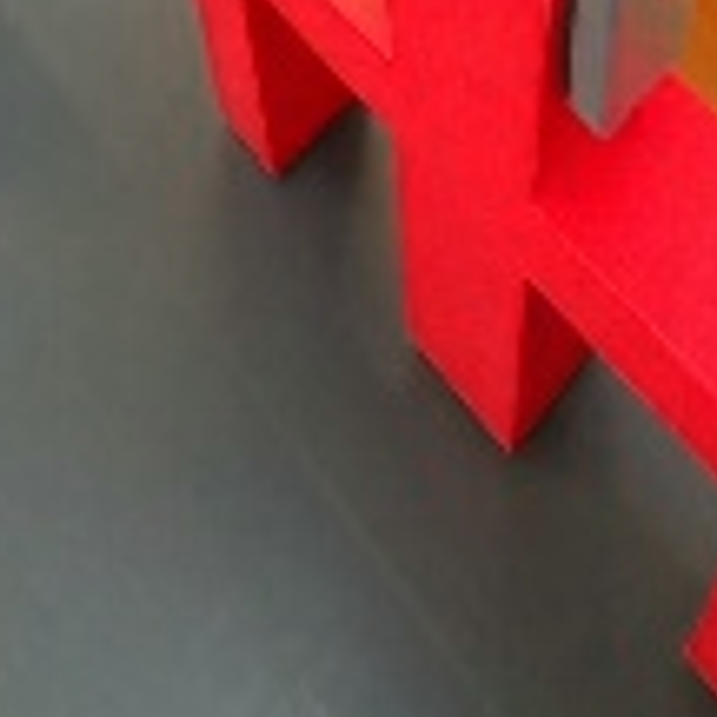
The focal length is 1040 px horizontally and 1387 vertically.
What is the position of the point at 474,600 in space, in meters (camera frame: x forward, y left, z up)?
(0.204, -0.023, -0.035)

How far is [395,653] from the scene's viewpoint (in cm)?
20.2

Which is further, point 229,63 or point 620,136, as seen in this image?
point 229,63

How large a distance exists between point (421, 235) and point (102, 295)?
75 millimetres

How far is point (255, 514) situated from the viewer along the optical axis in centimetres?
21.3

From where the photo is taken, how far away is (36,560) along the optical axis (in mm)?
212

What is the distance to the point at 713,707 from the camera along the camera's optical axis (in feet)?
0.64

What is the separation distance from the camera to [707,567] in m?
0.20

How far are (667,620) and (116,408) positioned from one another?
0.379 ft

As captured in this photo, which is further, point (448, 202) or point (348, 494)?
point (348, 494)

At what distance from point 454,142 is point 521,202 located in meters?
0.01

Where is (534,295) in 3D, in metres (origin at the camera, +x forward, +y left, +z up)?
(0.178, -0.031, 0.008)

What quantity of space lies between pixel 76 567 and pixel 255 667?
39 millimetres

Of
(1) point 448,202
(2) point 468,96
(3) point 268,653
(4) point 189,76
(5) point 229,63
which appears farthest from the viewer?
(4) point 189,76

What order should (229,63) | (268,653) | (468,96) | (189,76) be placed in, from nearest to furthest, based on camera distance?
(468,96) < (268,653) < (229,63) < (189,76)

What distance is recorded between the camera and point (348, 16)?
0.17 meters

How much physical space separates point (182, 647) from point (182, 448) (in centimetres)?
3.0

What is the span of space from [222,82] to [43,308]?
0.05 m

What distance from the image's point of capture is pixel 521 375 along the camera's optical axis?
19.6cm

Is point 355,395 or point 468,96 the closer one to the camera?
point 468,96

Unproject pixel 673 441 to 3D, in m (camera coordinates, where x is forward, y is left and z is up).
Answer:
(0.212, -0.065, -0.013)

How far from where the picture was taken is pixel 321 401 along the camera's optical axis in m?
0.22

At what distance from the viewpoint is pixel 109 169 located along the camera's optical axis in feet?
0.80
